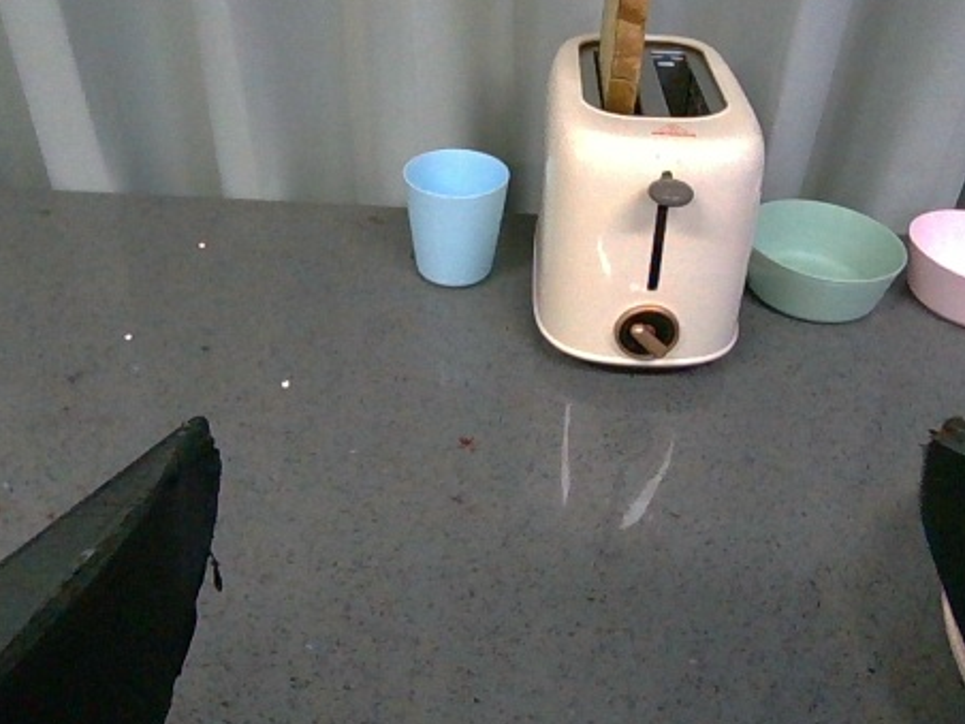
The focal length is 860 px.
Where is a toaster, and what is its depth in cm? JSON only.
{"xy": [645, 231], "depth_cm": 49.5}
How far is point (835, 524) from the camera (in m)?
0.457
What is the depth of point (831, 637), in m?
0.397
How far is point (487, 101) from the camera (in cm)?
72.6
